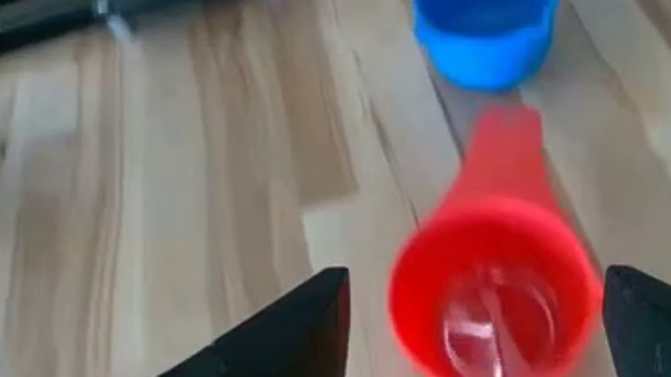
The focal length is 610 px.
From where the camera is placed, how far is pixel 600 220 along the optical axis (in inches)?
10.85

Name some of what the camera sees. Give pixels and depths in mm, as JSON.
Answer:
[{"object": "blue cup", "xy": [480, 17], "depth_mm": 341}, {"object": "red cup", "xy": [495, 308], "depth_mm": 263}]

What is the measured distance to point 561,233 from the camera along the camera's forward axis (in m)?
0.231

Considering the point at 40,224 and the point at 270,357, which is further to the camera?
the point at 40,224

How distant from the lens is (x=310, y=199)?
33.2 cm

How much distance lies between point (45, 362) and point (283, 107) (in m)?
0.182

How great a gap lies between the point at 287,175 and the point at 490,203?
0.136 metres

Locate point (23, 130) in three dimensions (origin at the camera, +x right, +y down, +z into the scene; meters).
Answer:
(-0.198, -0.037, 0.424)

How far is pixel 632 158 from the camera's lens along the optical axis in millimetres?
287

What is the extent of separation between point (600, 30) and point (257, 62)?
0.212m

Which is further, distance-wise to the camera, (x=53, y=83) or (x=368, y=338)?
(x=53, y=83)

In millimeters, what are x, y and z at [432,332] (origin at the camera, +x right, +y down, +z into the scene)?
(42, 62, 259)

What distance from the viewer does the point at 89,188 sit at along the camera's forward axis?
0.380 m

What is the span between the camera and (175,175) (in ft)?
1.205

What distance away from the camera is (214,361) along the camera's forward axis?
0.073 meters

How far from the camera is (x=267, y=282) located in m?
0.312

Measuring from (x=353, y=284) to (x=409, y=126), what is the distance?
9.7cm

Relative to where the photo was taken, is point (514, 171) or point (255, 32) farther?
point (255, 32)
